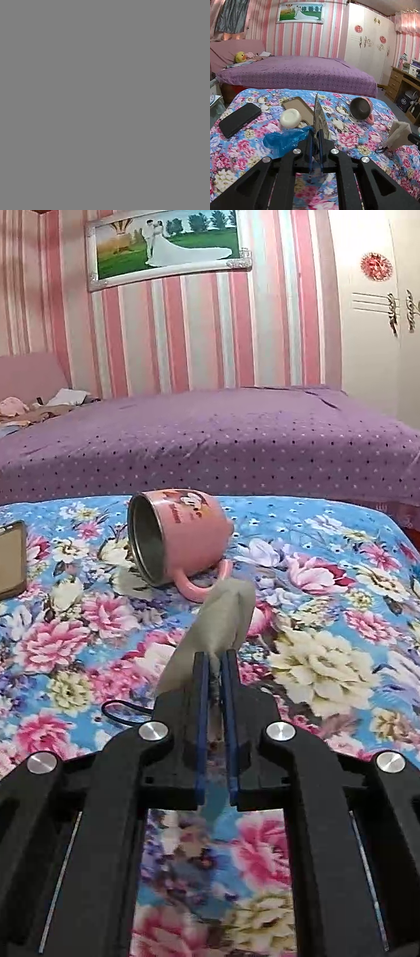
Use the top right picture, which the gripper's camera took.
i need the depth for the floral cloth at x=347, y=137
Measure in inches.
Looks like 9.8 inches.
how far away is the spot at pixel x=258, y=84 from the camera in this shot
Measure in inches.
Roughly 36.4 inches from the viewpoint.
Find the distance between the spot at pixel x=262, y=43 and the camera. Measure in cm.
Roughly 223.1 centimetres from the viewpoint.
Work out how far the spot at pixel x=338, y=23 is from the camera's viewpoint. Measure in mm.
Depth: 2077 millimetres.
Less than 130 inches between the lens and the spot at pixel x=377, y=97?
Yes.
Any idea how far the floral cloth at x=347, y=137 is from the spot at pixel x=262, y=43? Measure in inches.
~125.9 inches
